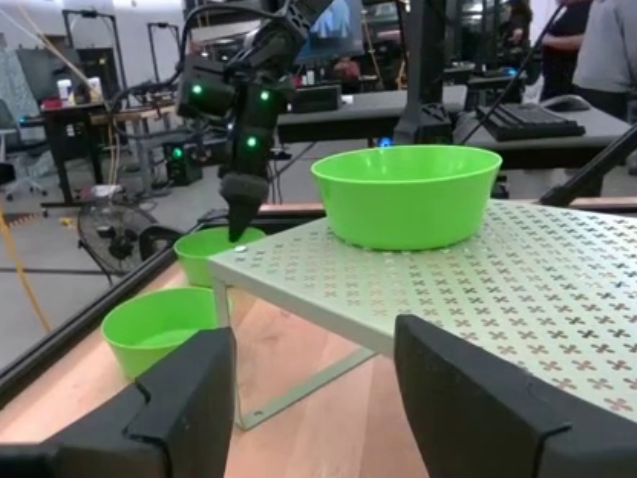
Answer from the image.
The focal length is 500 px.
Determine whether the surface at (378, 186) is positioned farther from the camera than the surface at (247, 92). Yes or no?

No

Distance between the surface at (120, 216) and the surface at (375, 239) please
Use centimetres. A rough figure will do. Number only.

258

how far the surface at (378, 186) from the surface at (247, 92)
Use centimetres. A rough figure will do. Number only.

37

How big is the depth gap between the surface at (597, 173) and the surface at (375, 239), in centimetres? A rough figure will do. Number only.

39

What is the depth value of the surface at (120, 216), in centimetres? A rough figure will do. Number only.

262

